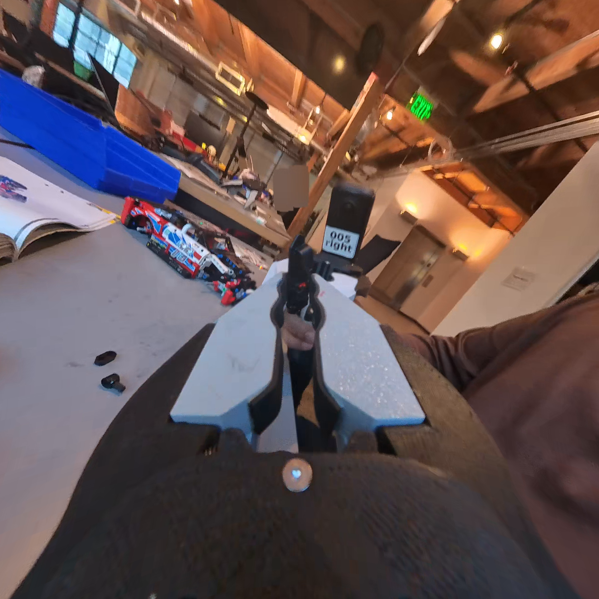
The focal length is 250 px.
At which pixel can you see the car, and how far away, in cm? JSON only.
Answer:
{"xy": [188, 249], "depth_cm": 39.5}

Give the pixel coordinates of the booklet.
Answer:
(42,207)

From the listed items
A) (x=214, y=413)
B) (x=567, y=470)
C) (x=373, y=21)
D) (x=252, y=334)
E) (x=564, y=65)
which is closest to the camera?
(x=214, y=413)

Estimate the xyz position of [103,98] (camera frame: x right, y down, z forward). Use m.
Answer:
(-2.005, -2.060, 2.574)

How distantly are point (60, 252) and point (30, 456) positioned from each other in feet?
0.782

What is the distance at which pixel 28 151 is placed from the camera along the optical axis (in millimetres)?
489

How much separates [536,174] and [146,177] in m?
5.462

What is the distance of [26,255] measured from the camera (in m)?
0.244

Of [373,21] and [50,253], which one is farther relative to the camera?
[373,21]

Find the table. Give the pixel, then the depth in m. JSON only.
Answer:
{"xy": [97, 308], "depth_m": 0.236}

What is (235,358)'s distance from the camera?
8.0cm

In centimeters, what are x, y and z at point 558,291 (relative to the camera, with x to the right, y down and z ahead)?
(222.2, -6.6, 215.5)

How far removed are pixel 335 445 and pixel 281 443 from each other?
0.418 feet

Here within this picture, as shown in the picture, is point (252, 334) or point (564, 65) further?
point (564, 65)

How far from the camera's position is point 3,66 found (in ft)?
4.722

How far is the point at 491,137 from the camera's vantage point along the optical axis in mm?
3779

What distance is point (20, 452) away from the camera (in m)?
0.125

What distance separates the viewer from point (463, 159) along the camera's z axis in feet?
12.607

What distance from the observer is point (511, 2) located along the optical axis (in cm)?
236.4

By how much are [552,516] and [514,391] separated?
0.356 feet
